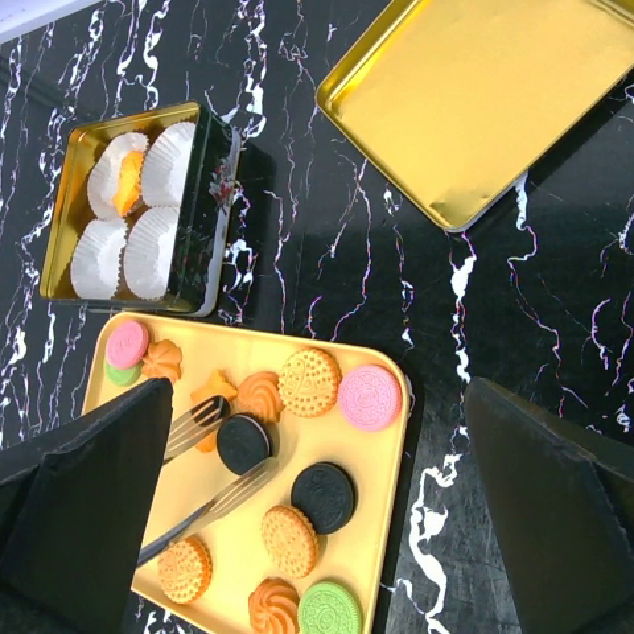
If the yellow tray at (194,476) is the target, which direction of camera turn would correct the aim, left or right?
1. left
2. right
1
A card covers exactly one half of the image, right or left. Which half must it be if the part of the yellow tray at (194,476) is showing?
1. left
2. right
2
